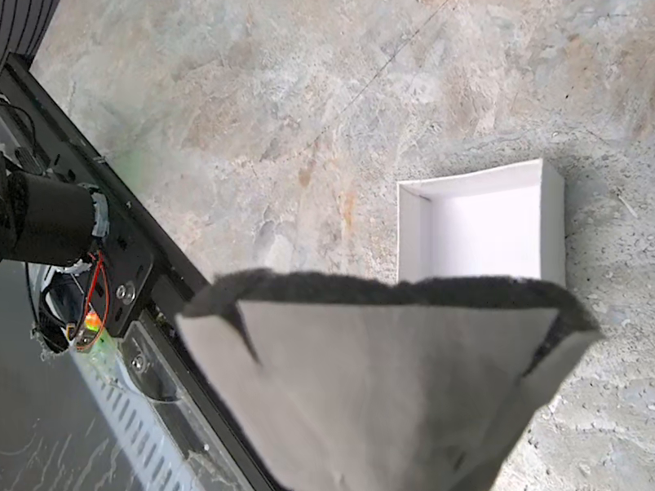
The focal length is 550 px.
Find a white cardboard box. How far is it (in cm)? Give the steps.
Pixel: (481, 223)
Opposite edges: (398, 222), (563, 222)
Span in pixels = 563 - 398 = 165 px
Actual span ~ 8.2 cm
Depth = focal length * actual span / span in pixels = 550 * 8.2 / 165 = 27.3 cm
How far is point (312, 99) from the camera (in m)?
0.357
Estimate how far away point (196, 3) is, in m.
0.451
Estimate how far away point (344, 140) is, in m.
0.335
